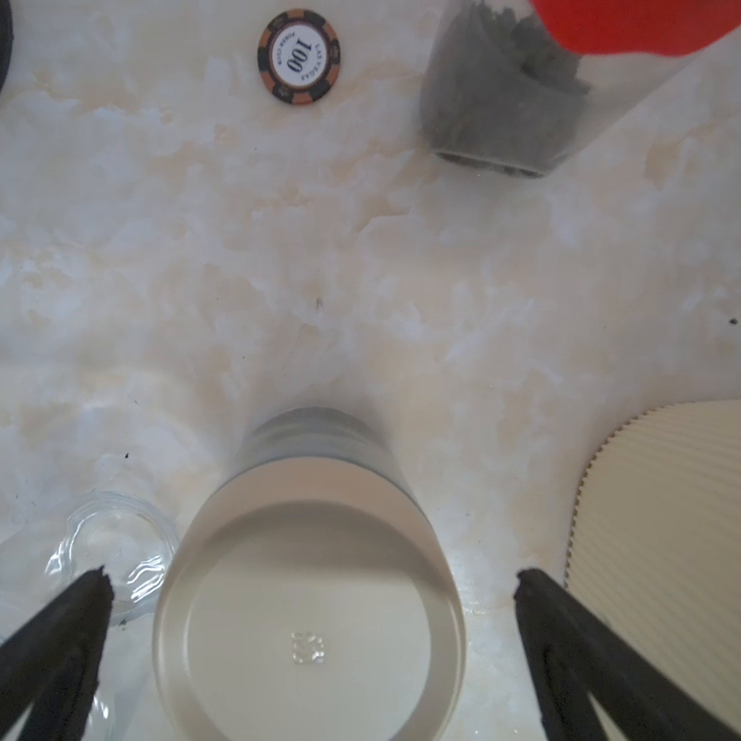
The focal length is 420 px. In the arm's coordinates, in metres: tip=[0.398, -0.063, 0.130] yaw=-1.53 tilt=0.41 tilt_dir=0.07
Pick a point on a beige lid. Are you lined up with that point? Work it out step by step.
Beige lid: pixel (309, 635)
Spot straight below the gripper: (316, 578)
Error right in the image ≈ -0.003 m
Error up in the image ≈ -0.014 m
Image right, in the arm's axes = (cos(yaw), sin(yaw)) = (cos(-1.53), sin(-1.53)) = (0.041, -0.999)
Image up, in the arm's axes = (-sin(yaw), cos(yaw)) = (0.999, 0.041)
Move = error right * image right + error up * image up = -0.003 * (0.041, -0.999) + (-0.014) * (0.999, 0.041) = (-0.014, 0.002) m
Goal = tip + move = (0.398, -0.063) + (-0.014, 0.002) = (0.384, -0.061) m
Distance to move = sqrt((-0.014)^2 + 0.002^2) = 0.014 m
Lined up (within 0.02 m)? 0.014 < 0.02, so yes
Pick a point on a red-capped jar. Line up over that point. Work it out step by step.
Red-capped jar: pixel (504, 97)
Spot straight below the gripper: (316, 578)
Error right in the image ≈ 0.058 m
Error up in the image ≈ 0.125 m
Image right, in the arm's axes = (cos(yaw), sin(yaw)) = (cos(-1.53), sin(-1.53)) = (0.041, -0.999)
Image up, in the arm's axes = (-sin(yaw), cos(yaw)) = (0.999, 0.041)
Move = error right * image right + error up * image up = 0.058 * (0.041, -0.999) + 0.125 * (0.999, 0.041) = (0.127, -0.053) m
Goal = tip + move = (0.398, -0.063) + (0.127, -0.053) = (0.525, -0.116) m
Distance to move = sqrt(0.127^2 + (-0.053)^2) = 0.138 m
Lined up already (within 0.02 m)? 0.138 >= 0.02, so no
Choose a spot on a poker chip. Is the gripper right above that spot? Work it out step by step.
Poker chip: pixel (297, 56)
Spot straight below the gripper: (316, 578)
Error right in the image ≈ -0.010 m
Error up in the image ≈ 0.182 m
Image right, in the arm's axes = (cos(yaw), sin(yaw)) = (cos(-1.53), sin(-1.53)) = (0.041, -0.999)
Image up, in the arm's axes = (-sin(yaw), cos(yaw)) = (0.999, 0.041)
Move = error right * image right + error up * image up = -0.010 * (0.041, -0.999) + 0.182 * (0.999, 0.041) = (0.181, 0.017) m
Goal = tip + move = (0.398, -0.063) + (0.181, 0.017) = (0.579, -0.046) m
Distance to move = sqrt(0.181^2 + 0.017^2) = 0.182 m
Lined up (within 0.02 m)? 0.182 >= 0.02, so no
